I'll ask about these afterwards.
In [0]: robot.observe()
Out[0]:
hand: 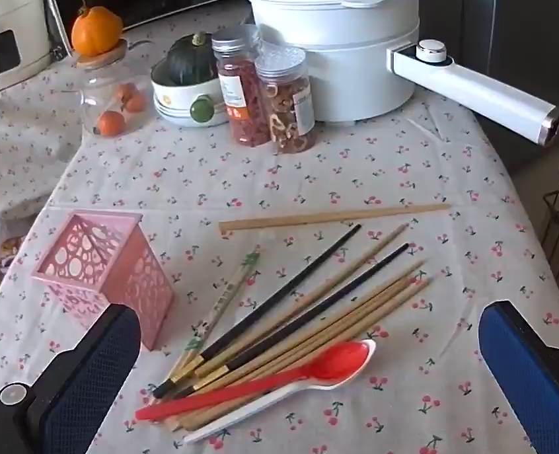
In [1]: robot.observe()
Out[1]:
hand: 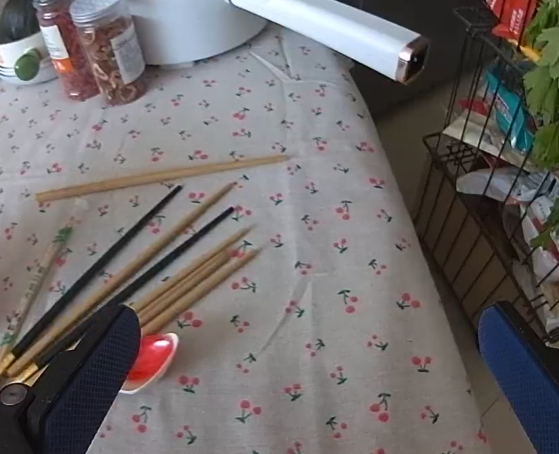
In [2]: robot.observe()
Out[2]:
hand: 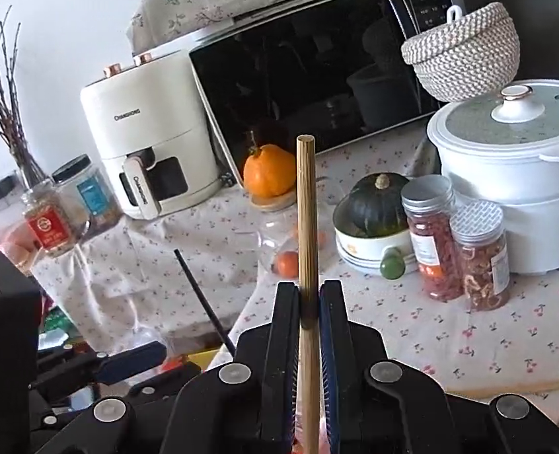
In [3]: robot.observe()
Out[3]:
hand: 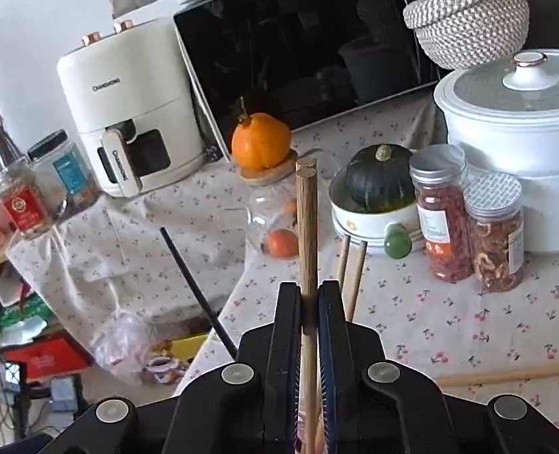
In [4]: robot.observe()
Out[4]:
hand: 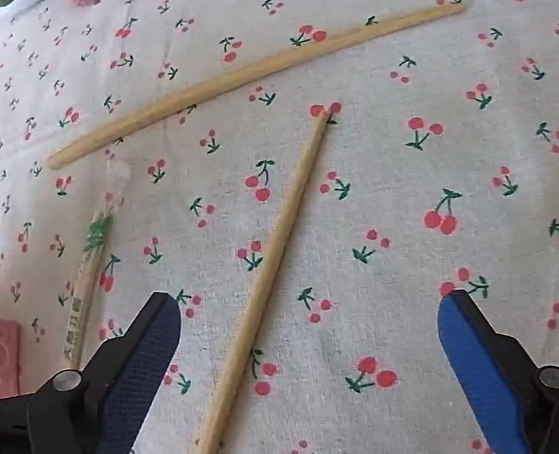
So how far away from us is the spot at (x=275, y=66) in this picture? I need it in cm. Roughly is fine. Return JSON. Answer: {"result_cm": 18}
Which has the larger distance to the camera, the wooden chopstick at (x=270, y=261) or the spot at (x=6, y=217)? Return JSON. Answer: {"result": "spot at (x=6, y=217)"}
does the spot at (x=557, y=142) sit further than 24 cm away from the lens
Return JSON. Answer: {"result": false}
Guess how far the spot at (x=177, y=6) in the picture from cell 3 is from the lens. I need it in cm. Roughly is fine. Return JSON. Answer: {"result_cm": 63}
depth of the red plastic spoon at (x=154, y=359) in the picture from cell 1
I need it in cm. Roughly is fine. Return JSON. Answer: {"result_cm": 24}
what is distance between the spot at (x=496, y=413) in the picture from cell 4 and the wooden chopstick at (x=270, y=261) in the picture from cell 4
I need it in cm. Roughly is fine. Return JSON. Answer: {"result_cm": 10}
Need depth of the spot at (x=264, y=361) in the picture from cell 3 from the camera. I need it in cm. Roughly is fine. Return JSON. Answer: {"result_cm": 9}
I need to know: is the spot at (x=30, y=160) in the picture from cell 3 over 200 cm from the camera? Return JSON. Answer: {"result": false}
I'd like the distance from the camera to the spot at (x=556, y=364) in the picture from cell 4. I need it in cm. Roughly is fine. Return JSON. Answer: {"result_cm": 11}
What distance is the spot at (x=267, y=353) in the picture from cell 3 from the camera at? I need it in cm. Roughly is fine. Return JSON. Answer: {"result_cm": 10}
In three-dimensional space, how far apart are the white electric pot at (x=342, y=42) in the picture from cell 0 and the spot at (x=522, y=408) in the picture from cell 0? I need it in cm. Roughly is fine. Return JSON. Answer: {"result_cm": 42}
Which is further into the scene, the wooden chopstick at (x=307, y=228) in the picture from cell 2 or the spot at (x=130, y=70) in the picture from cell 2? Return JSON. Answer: {"result": "spot at (x=130, y=70) in the picture from cell 2"}
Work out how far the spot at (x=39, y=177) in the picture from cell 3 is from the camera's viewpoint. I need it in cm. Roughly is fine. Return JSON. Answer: {"result_cm": 70}
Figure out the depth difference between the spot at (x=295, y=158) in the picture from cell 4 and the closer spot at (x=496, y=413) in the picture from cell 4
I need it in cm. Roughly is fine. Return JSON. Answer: {"result_cm": 10}
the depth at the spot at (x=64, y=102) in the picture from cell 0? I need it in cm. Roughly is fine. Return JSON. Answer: {"result_cm": 68}
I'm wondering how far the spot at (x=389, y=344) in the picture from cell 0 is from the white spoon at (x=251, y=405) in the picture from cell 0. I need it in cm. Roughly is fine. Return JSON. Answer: {"result_cm": 12}
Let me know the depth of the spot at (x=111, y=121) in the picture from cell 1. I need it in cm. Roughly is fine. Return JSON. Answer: {"result_cm": 39}
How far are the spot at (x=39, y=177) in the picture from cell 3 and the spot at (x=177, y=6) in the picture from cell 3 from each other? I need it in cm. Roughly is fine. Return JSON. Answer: {"result_cm": 42}
